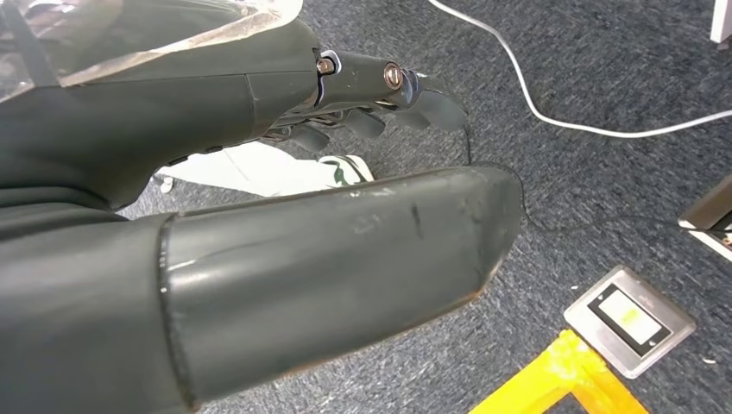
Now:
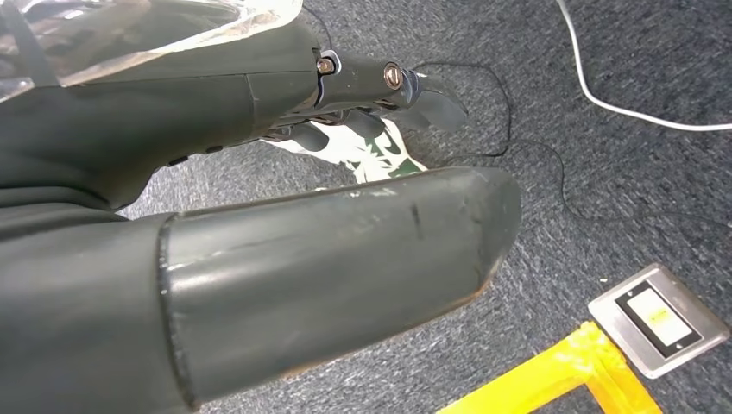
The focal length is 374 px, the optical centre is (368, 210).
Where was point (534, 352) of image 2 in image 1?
[519, 366]
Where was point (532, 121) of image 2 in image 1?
[489, 143]
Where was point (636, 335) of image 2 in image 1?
[611, 337]
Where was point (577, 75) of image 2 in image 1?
[523, 96]
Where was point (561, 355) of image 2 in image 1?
[545, 367]
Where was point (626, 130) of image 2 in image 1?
[575, 143]
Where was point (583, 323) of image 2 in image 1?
[562, 332]
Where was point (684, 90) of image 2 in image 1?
[621, 101]
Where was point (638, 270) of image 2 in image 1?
[604, 274]
